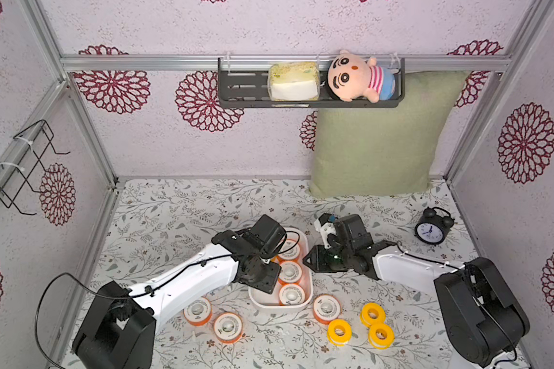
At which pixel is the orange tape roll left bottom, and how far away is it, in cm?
(227, 328), 90.0 cm
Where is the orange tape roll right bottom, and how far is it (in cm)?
(326, 308), 93.3 cm
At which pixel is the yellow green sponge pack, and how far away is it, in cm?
(288, 81), 92.3 cm
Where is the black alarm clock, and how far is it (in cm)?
(436, 221), 102.7 cm
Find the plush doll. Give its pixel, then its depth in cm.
(351, 77), 85.9 cm
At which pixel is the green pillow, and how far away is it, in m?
(358, 151), 1.032 m
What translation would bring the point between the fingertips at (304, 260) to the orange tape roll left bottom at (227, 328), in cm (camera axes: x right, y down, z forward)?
-20.1, 16.0, -6.5
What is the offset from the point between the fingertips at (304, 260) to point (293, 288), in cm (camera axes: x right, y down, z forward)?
-3.1, 7.0, -1.8
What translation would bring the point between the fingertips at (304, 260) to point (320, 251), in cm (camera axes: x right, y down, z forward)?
2.8, -3.6, -9.6
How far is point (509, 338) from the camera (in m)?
0.502
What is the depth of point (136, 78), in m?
0.999
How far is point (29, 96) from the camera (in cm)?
85.7
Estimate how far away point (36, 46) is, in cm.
88.3
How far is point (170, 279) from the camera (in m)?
0.517
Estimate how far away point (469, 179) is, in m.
1.204
